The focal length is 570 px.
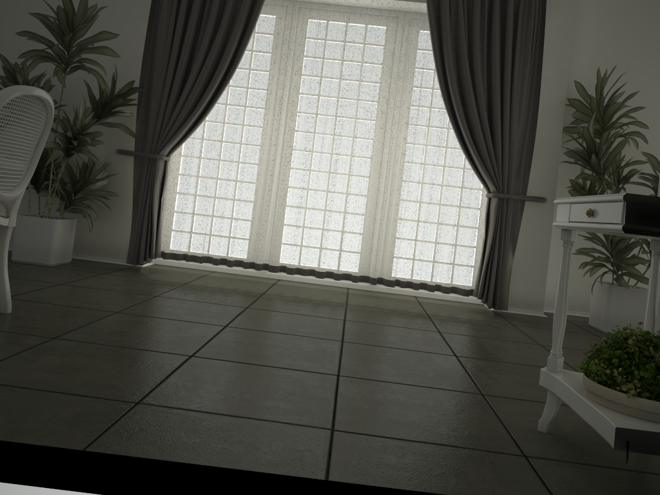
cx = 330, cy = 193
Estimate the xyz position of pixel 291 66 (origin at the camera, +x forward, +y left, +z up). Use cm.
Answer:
(483, 33, 108)

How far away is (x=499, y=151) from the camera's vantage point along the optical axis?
4.47m

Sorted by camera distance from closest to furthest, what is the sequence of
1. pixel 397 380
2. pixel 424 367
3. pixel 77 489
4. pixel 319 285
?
pixel 77 489, pixel 397 380, pixel 424 367, pixel 319 285

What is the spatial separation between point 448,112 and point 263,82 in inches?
61.8

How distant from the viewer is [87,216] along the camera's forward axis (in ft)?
15.1

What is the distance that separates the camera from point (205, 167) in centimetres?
484

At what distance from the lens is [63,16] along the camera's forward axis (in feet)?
13.3

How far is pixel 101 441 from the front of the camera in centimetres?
148

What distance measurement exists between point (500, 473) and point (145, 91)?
161 inches

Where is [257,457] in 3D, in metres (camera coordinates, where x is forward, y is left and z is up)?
(1.50, 0.19, -0.69)

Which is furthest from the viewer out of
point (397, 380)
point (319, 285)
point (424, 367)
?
point (319, 285)

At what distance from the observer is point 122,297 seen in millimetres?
3426

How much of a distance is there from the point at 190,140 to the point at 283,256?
126 centimetres

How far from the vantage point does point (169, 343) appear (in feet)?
8.27

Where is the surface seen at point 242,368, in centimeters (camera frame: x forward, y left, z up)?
(227, 35, -70)

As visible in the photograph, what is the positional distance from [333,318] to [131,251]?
2.01 m

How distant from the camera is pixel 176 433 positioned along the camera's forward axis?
1.59 meters

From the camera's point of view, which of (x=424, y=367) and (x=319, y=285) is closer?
(x=424, y=367)

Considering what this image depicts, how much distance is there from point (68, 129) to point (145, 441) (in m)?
3.40

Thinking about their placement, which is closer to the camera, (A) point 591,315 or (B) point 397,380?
(B) point 397,380

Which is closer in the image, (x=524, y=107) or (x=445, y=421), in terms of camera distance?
(x=445, y=421)

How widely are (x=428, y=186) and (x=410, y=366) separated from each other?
228 centimetres

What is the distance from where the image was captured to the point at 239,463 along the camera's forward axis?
57.2 inches
